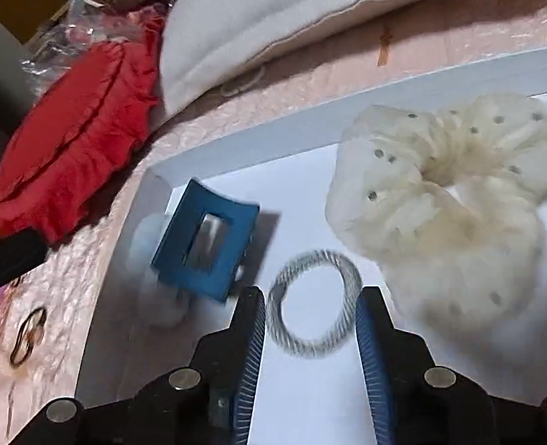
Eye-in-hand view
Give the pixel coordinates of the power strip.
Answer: I can't find the power strip in this picture.
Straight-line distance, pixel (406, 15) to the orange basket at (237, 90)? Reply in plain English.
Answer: I don't see any orange basket in this image.
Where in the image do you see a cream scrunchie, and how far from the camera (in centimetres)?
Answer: (445, 207), 17.5 cm
